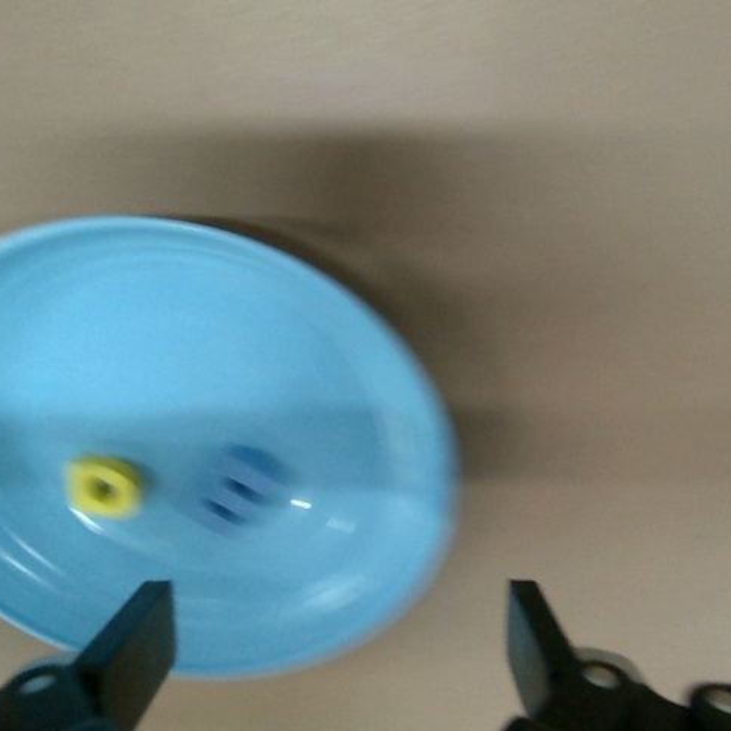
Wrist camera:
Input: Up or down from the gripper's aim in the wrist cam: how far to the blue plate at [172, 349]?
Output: 6.6cm up
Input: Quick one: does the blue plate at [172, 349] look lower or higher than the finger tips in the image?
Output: Higher
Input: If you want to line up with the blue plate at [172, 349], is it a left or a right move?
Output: Left
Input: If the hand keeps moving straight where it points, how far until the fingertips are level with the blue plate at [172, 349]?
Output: 5.2cm
